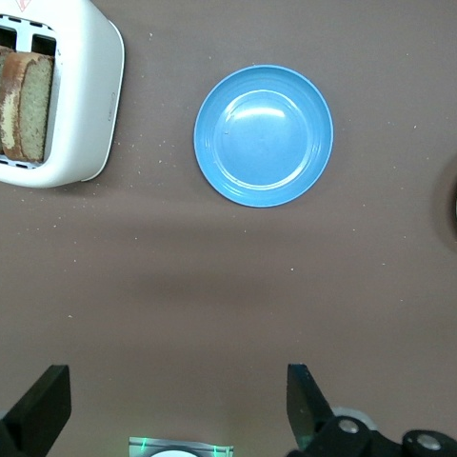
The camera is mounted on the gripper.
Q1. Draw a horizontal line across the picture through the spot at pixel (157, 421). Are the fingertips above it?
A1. yes

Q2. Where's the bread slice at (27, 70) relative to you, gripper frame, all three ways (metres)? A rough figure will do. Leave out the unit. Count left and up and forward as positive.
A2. (+0.15, +0.19, +0.18)

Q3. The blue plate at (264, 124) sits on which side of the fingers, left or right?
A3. right

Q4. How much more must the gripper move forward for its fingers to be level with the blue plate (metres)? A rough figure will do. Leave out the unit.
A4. 0.39

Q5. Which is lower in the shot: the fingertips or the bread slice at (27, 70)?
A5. the fingertips

